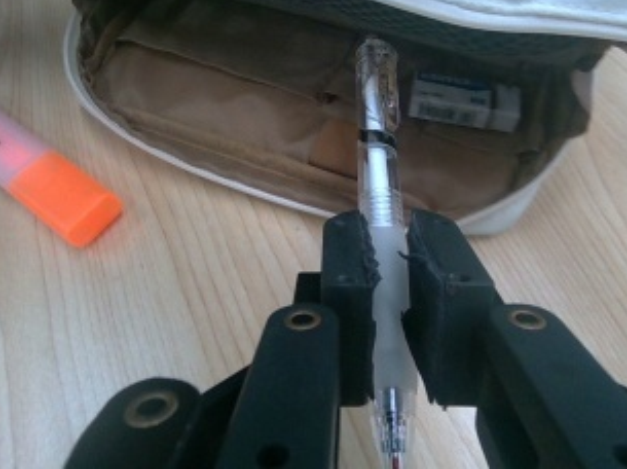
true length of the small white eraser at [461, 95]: 4.2 cm
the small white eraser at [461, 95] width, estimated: 1.8 cm
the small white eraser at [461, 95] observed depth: 18.1 cm
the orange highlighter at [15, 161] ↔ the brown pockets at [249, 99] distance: 10.0 cm
